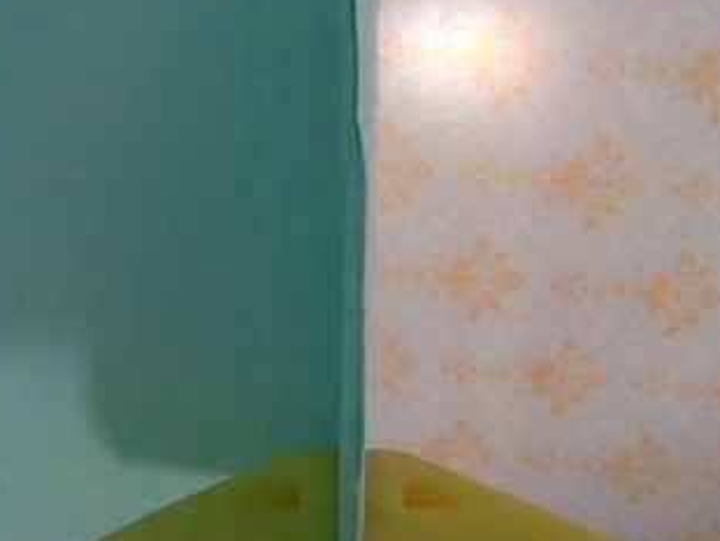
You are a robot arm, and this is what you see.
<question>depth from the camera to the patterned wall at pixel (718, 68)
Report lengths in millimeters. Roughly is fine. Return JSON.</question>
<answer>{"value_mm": 489}</answer>
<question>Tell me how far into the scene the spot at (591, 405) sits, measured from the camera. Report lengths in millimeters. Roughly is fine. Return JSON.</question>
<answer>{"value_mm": 617}</answer>
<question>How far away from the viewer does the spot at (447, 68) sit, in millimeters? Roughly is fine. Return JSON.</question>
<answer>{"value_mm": 500}</answer>
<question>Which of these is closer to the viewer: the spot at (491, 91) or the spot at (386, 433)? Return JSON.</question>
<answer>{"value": "spot at (491, 91)"}</answer>
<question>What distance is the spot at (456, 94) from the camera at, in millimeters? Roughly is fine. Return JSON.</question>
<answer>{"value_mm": 509}</answer>
